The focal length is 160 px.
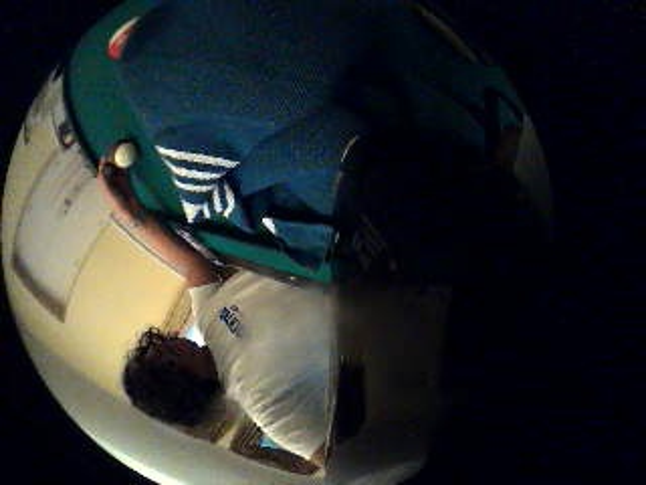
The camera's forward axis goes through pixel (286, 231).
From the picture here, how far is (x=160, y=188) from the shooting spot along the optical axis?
0.946 feet

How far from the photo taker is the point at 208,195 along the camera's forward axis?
0.241 feet

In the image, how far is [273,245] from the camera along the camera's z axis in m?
0.22

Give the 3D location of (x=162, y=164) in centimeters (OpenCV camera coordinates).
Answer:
(-21.2, -11.5, 20.8)

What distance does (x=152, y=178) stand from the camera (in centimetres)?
26.5

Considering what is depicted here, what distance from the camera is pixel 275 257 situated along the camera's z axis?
0.23m

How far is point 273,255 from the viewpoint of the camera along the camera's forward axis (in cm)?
22.9

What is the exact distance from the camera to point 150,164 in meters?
0.22

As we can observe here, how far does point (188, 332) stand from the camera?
71.49 inches

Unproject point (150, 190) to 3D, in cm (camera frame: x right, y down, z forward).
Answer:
(-36.4, -11.0, 32.4)

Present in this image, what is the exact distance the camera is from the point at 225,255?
339 mm
